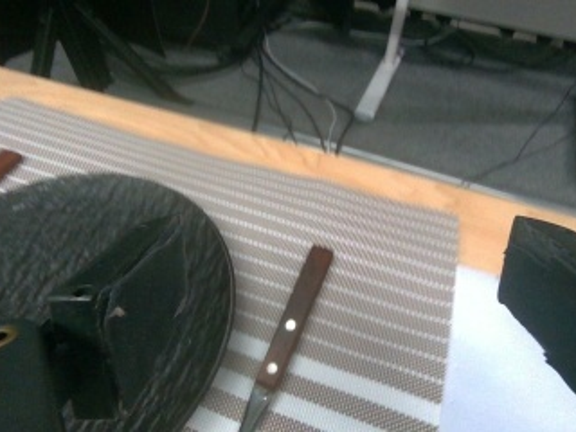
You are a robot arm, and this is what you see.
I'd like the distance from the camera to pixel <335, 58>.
Around 1.60 m.
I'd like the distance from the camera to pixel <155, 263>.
Around 0.08 m.
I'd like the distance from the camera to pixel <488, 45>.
Around 1.66 m.
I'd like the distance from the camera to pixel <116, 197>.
Around 0.28 m.
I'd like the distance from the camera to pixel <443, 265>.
Around 0.27 m.
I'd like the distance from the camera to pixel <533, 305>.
Around 0.08 m.
